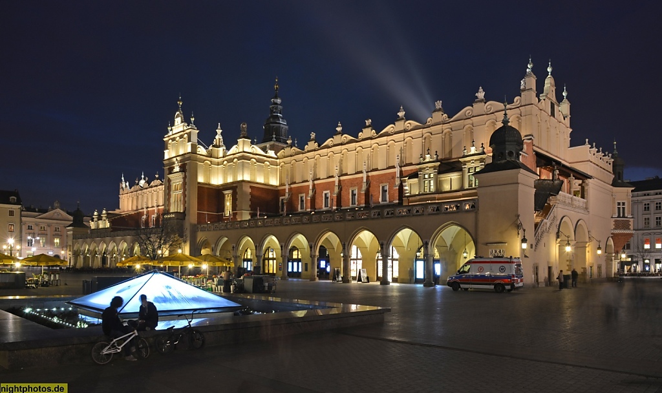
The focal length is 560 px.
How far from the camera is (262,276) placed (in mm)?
29922

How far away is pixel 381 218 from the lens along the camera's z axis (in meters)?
42.2

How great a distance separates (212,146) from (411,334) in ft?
180

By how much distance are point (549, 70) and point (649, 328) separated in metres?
36.0

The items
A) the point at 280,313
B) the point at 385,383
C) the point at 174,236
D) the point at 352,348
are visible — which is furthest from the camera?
the point at 174,236

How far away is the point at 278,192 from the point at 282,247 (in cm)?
1514

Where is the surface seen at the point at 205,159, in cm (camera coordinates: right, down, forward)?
(-1428, -417, 6362)

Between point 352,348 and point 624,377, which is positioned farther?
point 352,348

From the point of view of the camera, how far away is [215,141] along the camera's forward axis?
2601 inches

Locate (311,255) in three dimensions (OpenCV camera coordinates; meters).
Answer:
(-1.61, 5.00, 47.09)

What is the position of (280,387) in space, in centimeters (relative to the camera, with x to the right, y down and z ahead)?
(-78, 297, 866)

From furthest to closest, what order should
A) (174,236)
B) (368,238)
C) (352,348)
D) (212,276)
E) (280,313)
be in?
(174,236), (368,238), (212,276), (280,313), (352,348)

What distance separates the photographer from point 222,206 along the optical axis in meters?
63.5

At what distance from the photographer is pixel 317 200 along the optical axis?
59.3m

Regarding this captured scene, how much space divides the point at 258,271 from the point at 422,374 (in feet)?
90.0

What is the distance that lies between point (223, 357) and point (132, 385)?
256 cm

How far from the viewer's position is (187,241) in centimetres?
6003

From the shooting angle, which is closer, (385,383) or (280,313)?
(385,383)

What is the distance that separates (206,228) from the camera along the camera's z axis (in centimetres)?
5925

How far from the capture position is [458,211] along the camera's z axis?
36875 millimetres

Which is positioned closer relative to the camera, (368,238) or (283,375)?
(283,375)

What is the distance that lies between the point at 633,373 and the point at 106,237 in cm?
7348

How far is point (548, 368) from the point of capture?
1017 centimetres
